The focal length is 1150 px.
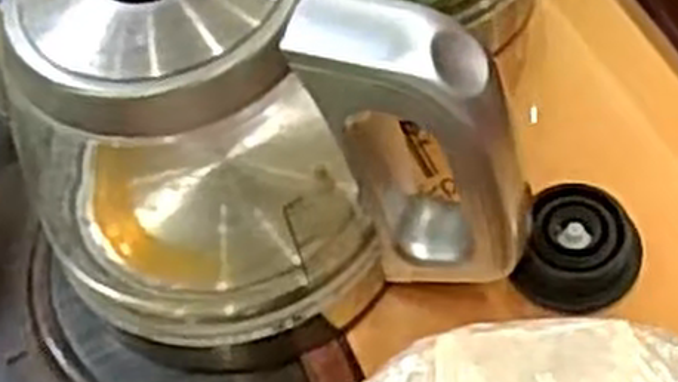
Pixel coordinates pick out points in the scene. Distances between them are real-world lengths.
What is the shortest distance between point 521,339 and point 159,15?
6.12 inches

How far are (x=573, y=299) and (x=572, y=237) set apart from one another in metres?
0.024

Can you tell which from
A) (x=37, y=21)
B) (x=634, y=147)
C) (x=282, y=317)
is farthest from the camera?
(x=634, y=147)

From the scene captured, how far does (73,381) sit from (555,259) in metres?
0.192

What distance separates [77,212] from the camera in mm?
458

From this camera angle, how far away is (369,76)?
359mm

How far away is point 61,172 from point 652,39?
263 millimetres

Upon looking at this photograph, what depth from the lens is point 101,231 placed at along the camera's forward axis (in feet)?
1.487

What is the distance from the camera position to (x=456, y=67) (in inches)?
13.91

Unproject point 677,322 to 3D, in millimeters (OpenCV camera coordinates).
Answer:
(131, 51, 440)

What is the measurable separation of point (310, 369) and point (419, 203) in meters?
0.075

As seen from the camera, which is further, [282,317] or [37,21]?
[282,317]

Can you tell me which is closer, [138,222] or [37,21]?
[37,21]

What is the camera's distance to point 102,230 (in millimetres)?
454

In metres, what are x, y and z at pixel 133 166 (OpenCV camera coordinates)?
(-0.078, -0.010, 0.452)

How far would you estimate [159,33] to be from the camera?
378 mm

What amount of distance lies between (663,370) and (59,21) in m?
0.217

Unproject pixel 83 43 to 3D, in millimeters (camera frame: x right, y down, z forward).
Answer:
(-81, -47, 376)

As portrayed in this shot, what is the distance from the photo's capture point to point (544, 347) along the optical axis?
33.8cm

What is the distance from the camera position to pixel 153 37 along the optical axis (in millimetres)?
378

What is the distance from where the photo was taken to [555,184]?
0.464 metres

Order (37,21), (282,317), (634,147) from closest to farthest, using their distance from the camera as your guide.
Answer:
1. (37,21)
2. (282,317)
3. (634,147)

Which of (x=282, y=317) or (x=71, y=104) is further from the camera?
(x=282, y=317)
